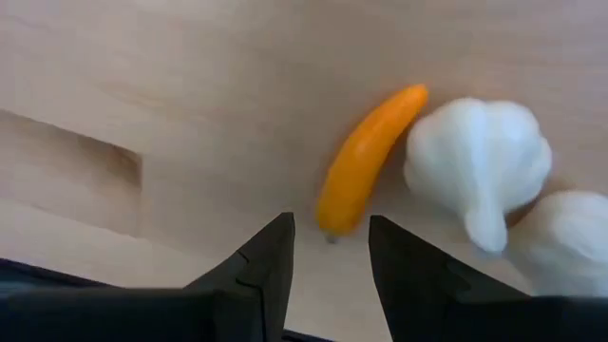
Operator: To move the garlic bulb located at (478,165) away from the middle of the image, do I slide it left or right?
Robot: right
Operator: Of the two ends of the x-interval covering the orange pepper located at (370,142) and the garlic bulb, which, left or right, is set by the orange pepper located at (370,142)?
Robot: left
